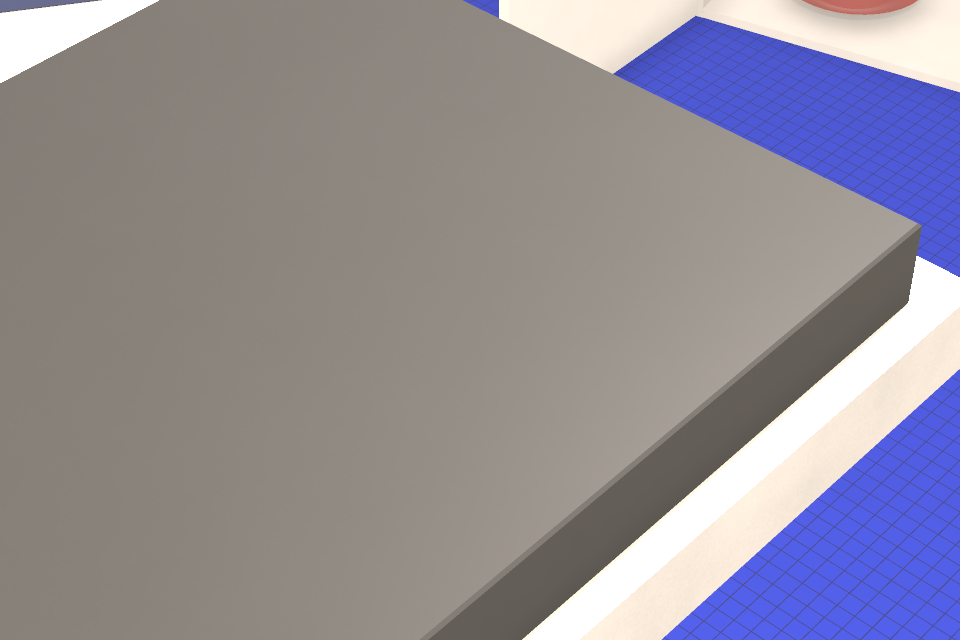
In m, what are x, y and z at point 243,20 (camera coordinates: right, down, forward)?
(-0.065, -0.082, 0.531)

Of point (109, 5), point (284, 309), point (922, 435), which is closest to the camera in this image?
point (284, 309)

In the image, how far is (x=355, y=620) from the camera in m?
0.372

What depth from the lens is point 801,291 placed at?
443 millimetres

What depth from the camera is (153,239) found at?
1.509 feet

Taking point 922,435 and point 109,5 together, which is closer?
point 109,5

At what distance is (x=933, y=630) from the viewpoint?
1565 mm

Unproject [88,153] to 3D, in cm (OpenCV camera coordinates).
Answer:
(-9.8, -4.2, 48.6)

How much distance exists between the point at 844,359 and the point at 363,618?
150 millimetres

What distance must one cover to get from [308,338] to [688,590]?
4.01 inches

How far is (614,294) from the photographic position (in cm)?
44.3

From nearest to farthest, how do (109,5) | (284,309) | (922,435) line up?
(284,309) → (109,5) → (922,435)

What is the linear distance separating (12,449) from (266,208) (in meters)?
0.094

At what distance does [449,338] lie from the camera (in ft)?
1.419

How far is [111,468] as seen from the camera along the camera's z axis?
40.3cm

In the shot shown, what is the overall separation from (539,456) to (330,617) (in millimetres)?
59

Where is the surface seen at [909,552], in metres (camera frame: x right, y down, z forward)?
(0.360, 0.195, 1.628)

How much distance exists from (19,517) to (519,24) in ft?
5.317

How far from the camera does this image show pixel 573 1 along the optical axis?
6.665 ft

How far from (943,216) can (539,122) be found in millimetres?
1542

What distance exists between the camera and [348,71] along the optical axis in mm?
512

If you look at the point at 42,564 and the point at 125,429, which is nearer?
the point at 42,564
